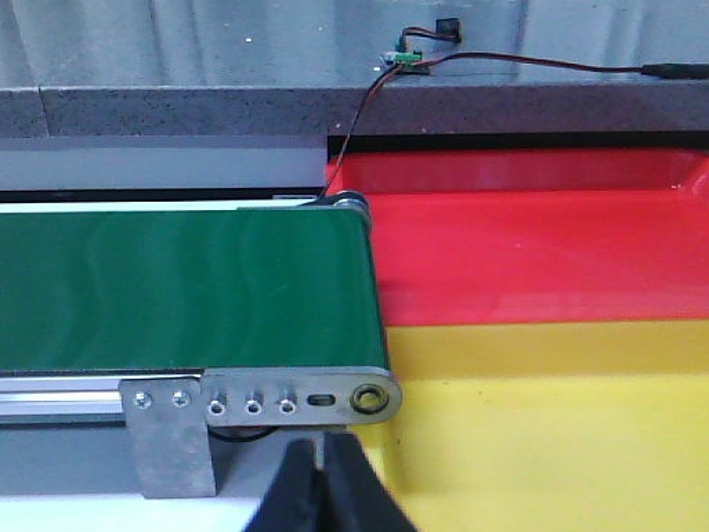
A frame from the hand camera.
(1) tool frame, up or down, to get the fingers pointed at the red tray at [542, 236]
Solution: Down
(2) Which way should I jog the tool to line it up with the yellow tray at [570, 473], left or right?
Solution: Right
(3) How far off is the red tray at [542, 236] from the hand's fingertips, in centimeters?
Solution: Approx. 43.8 cm
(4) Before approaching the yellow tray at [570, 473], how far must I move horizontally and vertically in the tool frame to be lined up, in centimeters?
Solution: 11.3 cm right, 11.4 cm down
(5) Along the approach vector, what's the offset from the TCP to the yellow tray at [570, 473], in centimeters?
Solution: Approx. 17.3 cm
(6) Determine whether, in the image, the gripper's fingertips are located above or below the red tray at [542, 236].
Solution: Below
